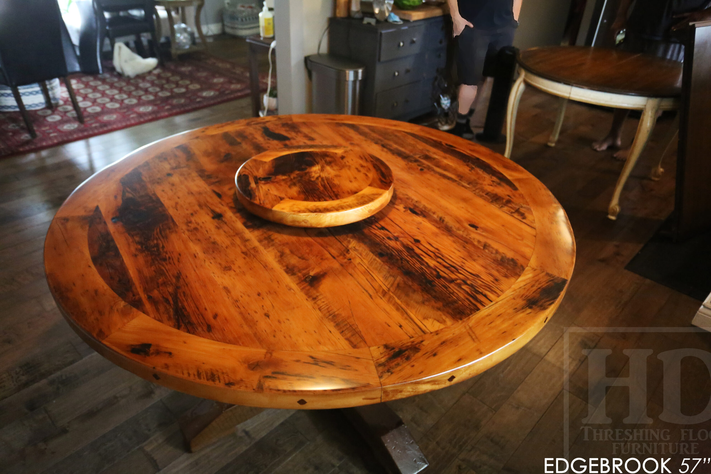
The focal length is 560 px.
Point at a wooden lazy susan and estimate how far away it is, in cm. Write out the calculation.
Position in the image: (314, 185)
Endpoints: (237, 185), (391, 185)
Size in pixels = 391 − 237 = 154 px
Real size ≈ 54.3 cm
Depth = focal length × real size ÷ size in pixels = 560 × 54.3 ÷ 154 = 197.5 cm
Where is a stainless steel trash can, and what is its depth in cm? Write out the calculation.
Position in the image: (335, 84)
Endpoints: (321, 54), (348, 114)
Size in pixels = √((348 − 321)² + (114 − 54)²) = 66 px
Real size ≈ 46.9 cm
Depth = focal length × real size ÷ size in pixels = 560 × 46.9 ÷ 66 = 397.9 cm
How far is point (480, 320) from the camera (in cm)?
160.5
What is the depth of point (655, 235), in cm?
327.6
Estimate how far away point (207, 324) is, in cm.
156.8
